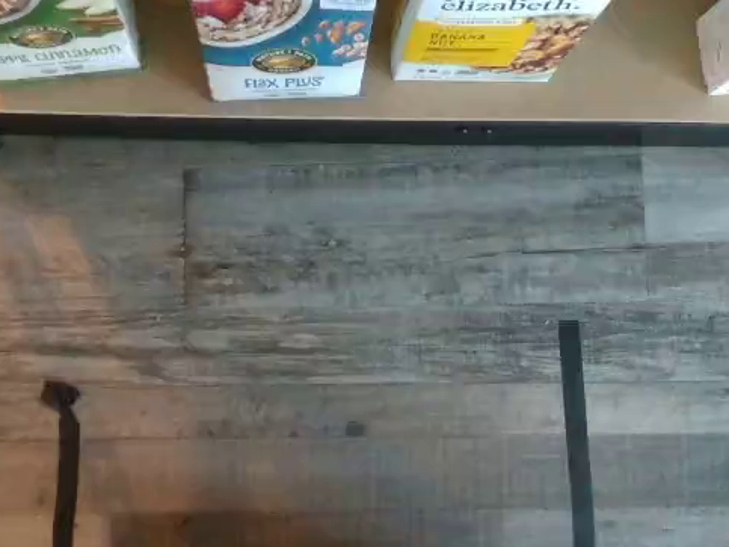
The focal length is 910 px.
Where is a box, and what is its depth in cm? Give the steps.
Location: (281, 18)
Edges: (196, 26), (370, 26)
Size in the image = 370 − 196 = 174 px
Actual size ≈ 12.1 cm
Distance = focal length × actual size / size in the image = 910 × 12.1 / 174 = 63.3 cm
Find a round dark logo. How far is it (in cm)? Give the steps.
Location: (281, 61)
Edges: (252, 61), (316, 61)
Size in the image = 316 − 252 = 64 px
Actual size ≈ 4.8 cm
Distance = focal length × actual size / size in the image = 910 × 4.8 / 64 = 68.2 cm
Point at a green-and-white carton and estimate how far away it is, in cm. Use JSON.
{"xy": [33, 12], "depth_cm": 65.3}
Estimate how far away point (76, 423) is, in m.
0.83
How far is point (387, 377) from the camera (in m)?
0.82
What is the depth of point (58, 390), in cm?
83.2
